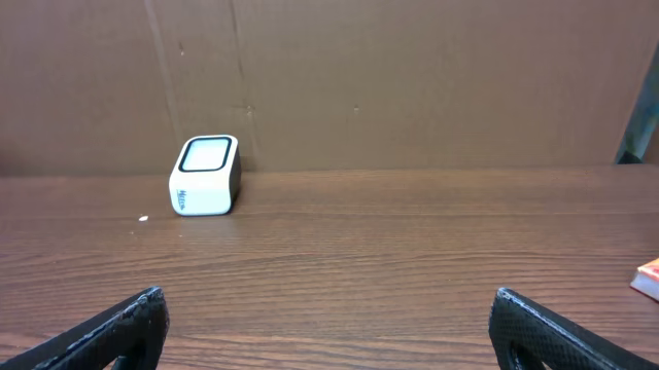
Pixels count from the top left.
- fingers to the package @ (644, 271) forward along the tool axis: 19.7cm.
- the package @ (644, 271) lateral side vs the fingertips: Right.
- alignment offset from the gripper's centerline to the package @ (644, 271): Right by 31.8cm; down by 14.8cm.
